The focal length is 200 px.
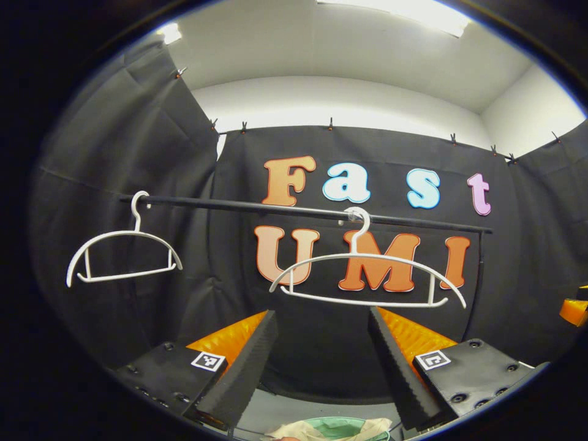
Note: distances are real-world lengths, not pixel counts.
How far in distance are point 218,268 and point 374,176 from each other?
1028 millimetres

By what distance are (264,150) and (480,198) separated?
1.366 meters

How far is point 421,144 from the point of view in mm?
922

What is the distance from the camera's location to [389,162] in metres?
0.944

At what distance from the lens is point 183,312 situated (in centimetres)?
79.5

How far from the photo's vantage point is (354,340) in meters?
0.819

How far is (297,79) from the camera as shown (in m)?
1.345

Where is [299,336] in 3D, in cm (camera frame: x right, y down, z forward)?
(0.7, 71.3, 89.2)

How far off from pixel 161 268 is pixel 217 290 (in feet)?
1.287

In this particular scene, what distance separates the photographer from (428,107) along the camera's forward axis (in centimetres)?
123.4

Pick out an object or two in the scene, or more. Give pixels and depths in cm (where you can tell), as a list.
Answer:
- green hamper [353,424]
- black rail [298,211]: 35.8 cm

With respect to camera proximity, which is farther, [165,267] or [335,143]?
[335,143]

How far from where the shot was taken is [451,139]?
2.961ft

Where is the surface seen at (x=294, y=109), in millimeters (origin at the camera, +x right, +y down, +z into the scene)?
(-24, -875, 1170)

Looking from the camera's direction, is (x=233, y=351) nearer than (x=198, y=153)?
Yes

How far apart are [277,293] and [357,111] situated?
1514 mm

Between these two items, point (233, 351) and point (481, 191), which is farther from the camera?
point (481, 191)

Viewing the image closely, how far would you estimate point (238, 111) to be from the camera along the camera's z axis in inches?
48.21
